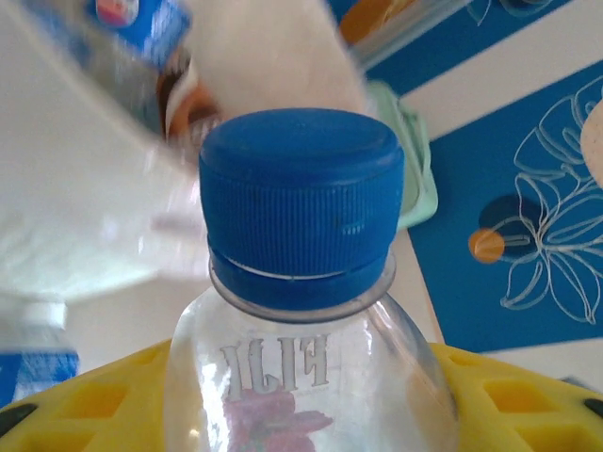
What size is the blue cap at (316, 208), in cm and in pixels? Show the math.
Physical size ≈ 4.1 cm
Edges: (203, 212), (399, 206)
Apparent size = √((399 − 203)² + (212 − 206)²) = 196 px
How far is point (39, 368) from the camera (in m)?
0.274
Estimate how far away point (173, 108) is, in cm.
27.3
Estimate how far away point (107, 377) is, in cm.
7.4
